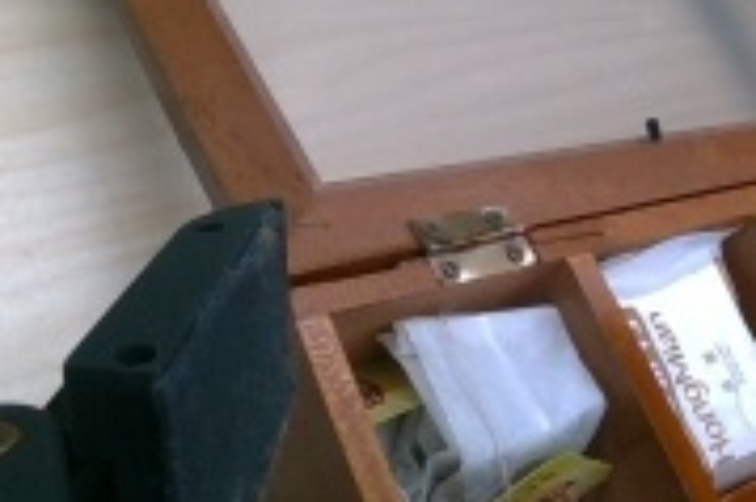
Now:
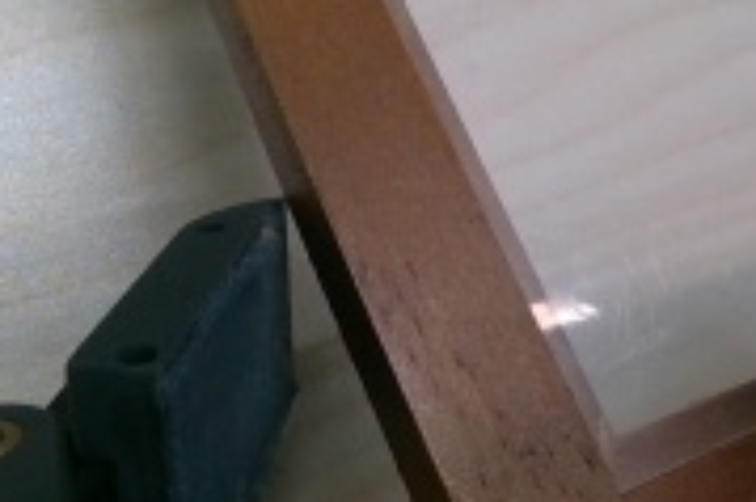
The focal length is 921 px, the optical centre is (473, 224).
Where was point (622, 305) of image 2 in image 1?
hidden
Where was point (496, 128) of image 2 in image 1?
[301, 103]
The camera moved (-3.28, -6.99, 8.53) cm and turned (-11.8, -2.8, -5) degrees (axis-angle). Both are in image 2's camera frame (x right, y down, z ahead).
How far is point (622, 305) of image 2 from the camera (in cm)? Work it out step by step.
Match in image 1: hidden, so can't triangulate
Depth by eye ≈ 15.2 cm
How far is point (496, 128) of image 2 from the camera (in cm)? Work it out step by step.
Match in image 1: (301, 103)
Lens distortion: small
With the camera's turn undone = (301, 103) rotated by (11.8, 2.8, 5) degrees = (360, -110)
Disparity in y = -110 − 128 = -238 px
Pixels from centre = -110 − 224 = -334 px
Depth = (focal length × move down − pixels from centre × move ahead) ÷ disparity = (921 × (-6.99) − (-334) × 8.53) ÷ (-238) = (-6437.79 − (-2849.02)) ÷ (-238) = -3588.77 ÷ (-238) = 15.1 cm
